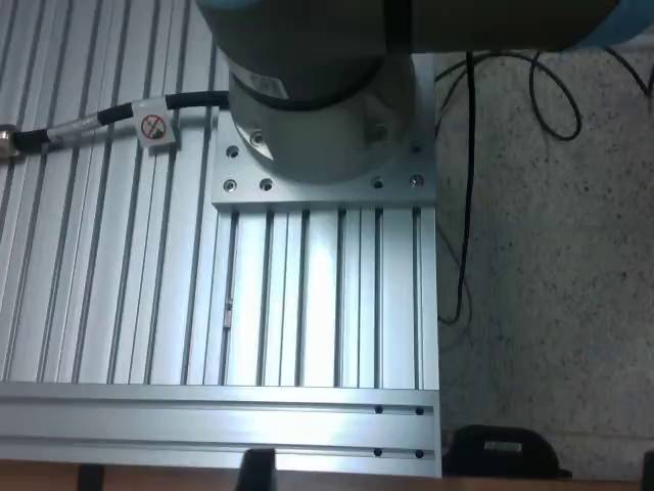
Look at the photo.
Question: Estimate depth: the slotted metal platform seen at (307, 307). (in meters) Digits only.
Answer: 0.490

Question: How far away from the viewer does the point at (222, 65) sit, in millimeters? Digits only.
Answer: 563

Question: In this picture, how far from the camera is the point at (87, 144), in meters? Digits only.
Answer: 0.560

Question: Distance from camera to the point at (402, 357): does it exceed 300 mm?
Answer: Yes

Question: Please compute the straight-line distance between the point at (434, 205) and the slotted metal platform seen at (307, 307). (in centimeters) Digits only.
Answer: 13.0

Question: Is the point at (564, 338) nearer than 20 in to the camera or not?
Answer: No

